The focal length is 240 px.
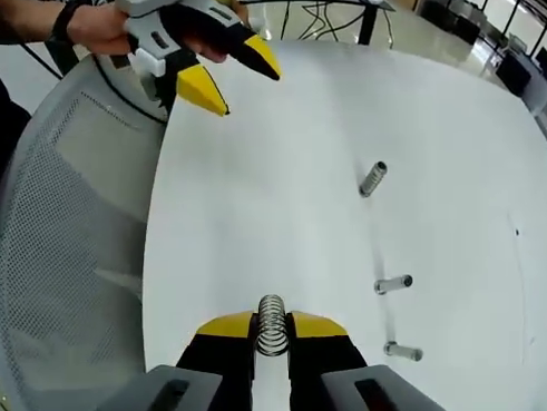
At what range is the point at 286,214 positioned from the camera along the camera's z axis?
0.871 feet

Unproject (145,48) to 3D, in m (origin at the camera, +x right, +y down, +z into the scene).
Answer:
(-0.099, -0.124, 0.135)

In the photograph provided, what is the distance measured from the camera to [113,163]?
0.926 feet

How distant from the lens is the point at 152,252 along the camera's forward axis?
0.25m

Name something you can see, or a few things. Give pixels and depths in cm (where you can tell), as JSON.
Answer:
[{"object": "spring", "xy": [272, 343]}, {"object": "table", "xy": [270, 185], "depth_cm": 28.1}, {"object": "bare pin", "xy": [392, 285], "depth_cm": 19.4}]

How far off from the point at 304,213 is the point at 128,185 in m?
0.26

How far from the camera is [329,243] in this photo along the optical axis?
9.88 inches

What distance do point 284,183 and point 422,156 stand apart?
22.2 centimetres

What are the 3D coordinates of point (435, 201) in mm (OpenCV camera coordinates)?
(225, -7, 273)

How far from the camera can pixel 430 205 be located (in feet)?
0.89

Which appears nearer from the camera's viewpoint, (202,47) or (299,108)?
(202,47)

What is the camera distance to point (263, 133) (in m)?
0.32

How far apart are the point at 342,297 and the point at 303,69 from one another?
38.4cm

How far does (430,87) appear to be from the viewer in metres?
0.39

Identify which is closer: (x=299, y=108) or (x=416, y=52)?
(x=299, y=108)

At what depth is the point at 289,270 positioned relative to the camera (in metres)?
0.24

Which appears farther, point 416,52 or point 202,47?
point 416,52

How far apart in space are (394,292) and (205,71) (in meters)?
0.28
